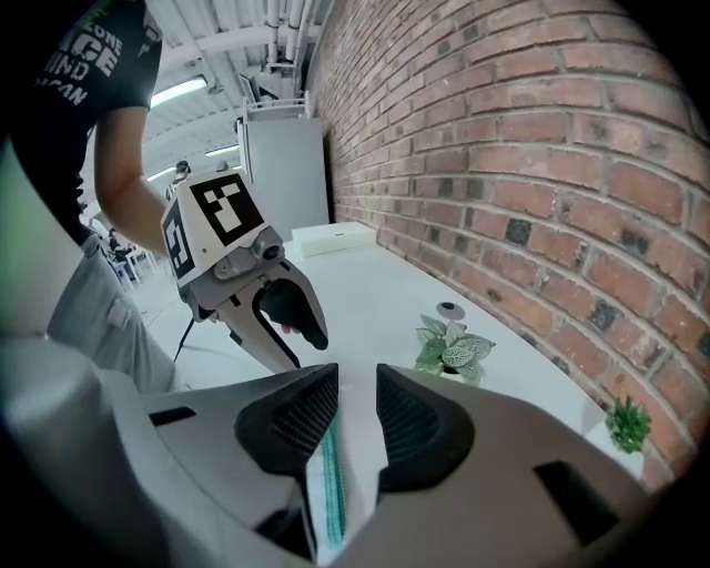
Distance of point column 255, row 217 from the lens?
132 mm
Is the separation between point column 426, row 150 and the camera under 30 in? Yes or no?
Yes
